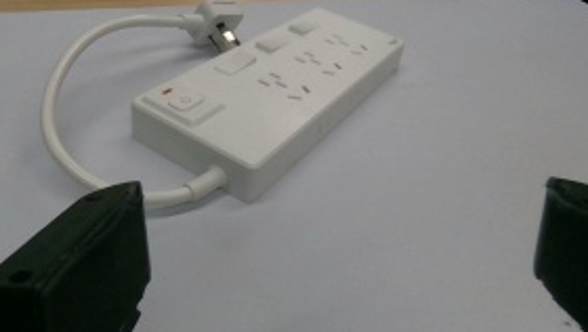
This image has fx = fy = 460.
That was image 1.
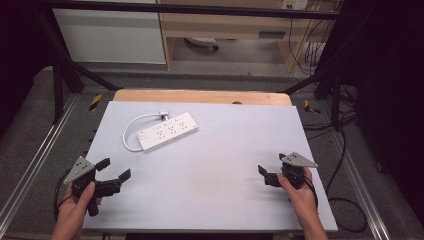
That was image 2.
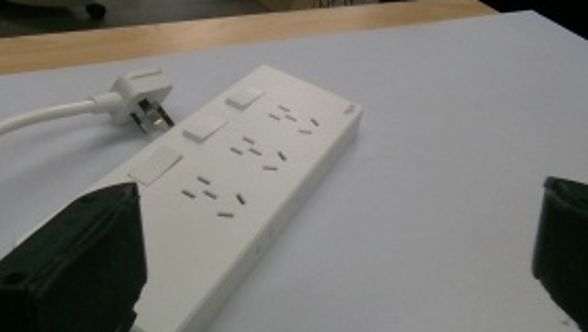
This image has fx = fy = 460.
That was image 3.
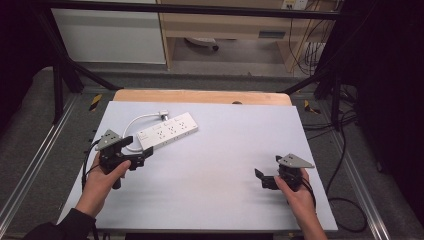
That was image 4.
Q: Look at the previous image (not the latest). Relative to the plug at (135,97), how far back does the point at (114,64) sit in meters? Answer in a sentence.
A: Relative to the camera, the point at (114,64) is deeper than the plug at (135,97) by 0.081 meters.
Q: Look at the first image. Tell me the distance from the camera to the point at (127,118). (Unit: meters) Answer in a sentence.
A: Judging by eye, the point at (127,118) is 0.281 meters from the camera.
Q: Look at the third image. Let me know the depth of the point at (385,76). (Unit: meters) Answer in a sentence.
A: The point at (385,76) lies at roughly 0.417 meters from the camera.
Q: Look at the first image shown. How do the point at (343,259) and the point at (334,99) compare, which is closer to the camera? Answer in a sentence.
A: Between the point at (343,259) and the point at (334,99), the one that comes first in depth is the point at (343,259).
